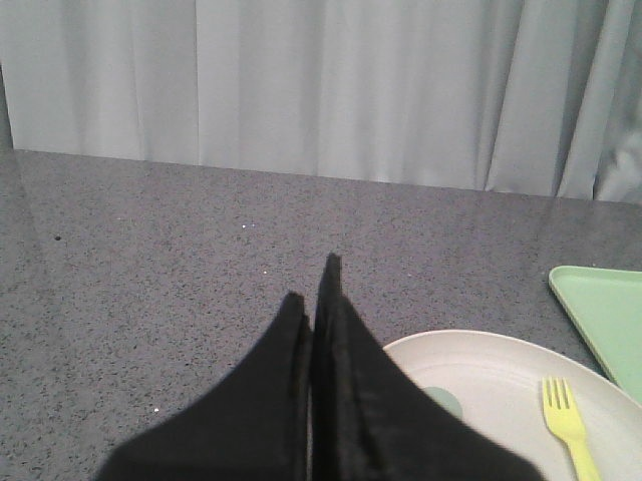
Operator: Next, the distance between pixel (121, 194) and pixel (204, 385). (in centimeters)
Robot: My estimate is 36.5 centimeters.
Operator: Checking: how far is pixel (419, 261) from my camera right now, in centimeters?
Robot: Pixel (419, 261) sits about 55.7 centimeters away.
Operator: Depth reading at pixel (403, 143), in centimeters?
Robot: Pixel (403, 143) sits about 73.5 centimeters away.
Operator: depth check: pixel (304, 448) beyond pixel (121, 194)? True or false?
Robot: false
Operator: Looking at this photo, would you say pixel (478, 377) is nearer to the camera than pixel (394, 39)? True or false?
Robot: true
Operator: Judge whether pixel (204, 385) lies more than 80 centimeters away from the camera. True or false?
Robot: false
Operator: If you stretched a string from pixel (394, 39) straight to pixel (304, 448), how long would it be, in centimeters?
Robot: That's roughly 66.4 centimeters.
